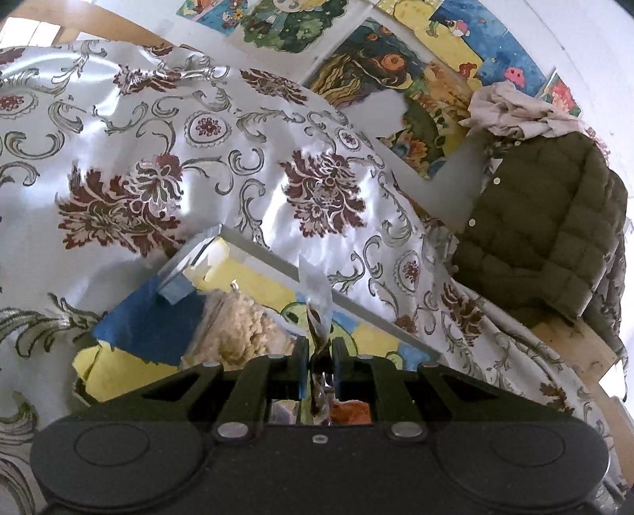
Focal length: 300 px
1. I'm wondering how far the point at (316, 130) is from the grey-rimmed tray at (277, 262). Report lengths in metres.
0.305 metres.
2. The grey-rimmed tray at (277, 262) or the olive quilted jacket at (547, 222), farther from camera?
The olive quilted jacket.
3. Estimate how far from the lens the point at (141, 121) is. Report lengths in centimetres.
29.6 centimetres.
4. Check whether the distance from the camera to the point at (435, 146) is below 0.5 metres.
No.
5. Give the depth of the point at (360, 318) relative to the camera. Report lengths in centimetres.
37.0 centimetres.
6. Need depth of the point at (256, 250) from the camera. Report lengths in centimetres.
32.9 centimetres.
